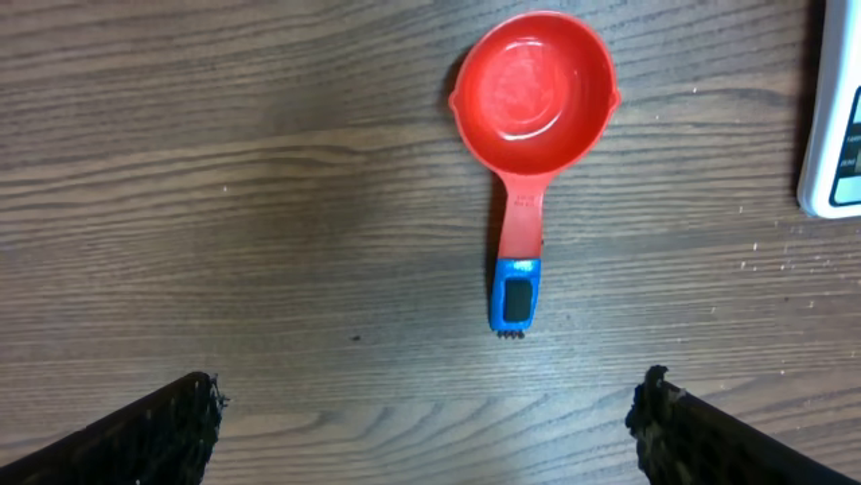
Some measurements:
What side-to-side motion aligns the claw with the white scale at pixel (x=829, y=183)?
right 7.0 inches
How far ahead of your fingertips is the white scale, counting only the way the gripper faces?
4.6 inches
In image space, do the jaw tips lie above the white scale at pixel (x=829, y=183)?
no
